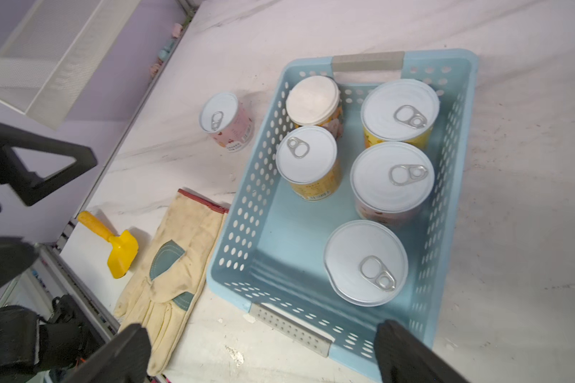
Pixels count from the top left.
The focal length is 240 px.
Looking at the pink can at x=224, y=118, how wide is it? I need it in centimeters. A rough figure will do.
My estimate is 9 centimeters.
which of the light blue basket and the pink can at x=224, y=118 does the camera see from farther away
It would be the pink can.
